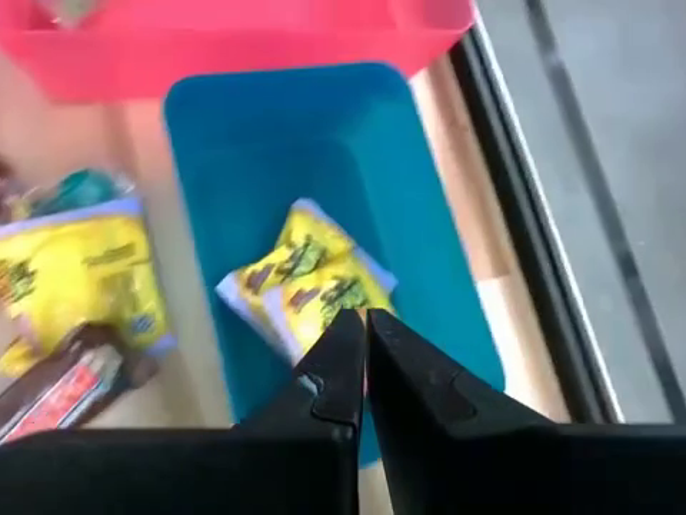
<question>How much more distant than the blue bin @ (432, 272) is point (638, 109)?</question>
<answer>140.3 cm.</answer>
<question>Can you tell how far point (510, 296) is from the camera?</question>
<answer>31.4 cm.</answer>
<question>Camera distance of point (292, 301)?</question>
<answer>24.0 cm.</answer>
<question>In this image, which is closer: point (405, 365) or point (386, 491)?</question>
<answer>Point (405, 365).</answer>
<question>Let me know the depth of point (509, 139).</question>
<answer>32.7 cm.</answer>
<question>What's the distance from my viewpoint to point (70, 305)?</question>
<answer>22.0 cm.</answer>
